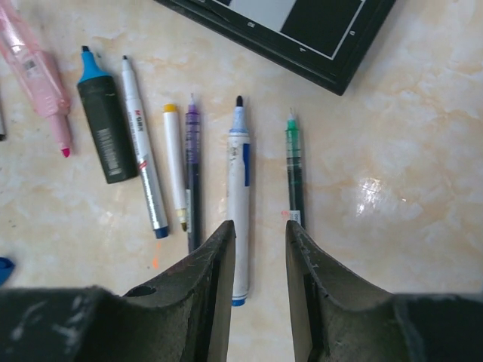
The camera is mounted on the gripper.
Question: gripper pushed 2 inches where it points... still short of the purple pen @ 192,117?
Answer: yes

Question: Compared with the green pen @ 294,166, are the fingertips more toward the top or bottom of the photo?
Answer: bottom

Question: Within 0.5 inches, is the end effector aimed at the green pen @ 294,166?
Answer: no

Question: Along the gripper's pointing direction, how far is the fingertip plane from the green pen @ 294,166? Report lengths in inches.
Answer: 2.5 inches

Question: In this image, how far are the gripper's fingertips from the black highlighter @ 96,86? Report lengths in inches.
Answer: 6.5 inches

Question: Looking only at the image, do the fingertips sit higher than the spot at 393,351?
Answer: yes

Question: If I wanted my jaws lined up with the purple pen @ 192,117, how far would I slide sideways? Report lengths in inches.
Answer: 1.9 inches left

